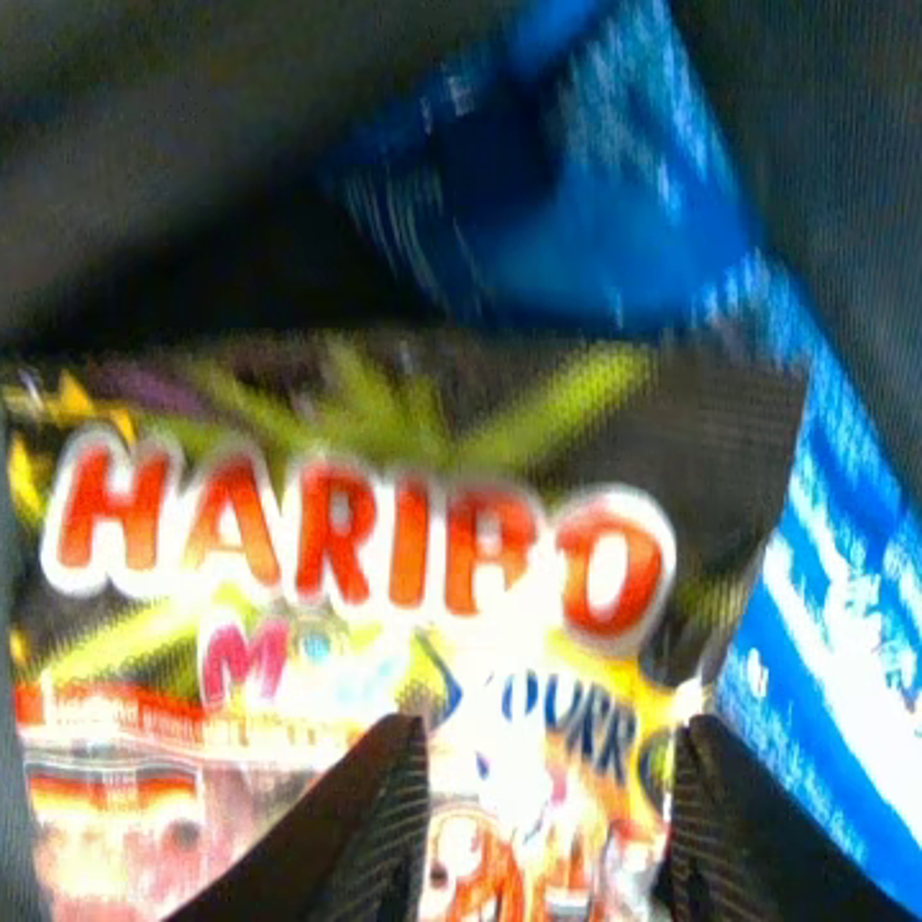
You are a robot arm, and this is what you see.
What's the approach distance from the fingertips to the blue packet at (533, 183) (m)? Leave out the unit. 0.044
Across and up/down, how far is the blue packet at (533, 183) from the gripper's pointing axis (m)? left by 0.001 / up by 0.057
